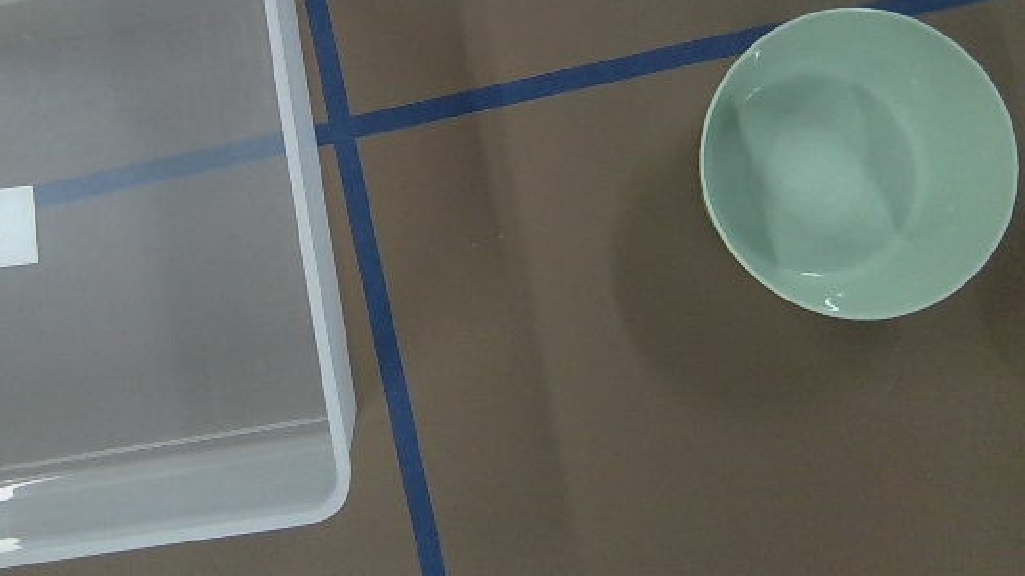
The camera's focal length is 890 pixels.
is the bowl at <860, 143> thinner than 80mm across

No.

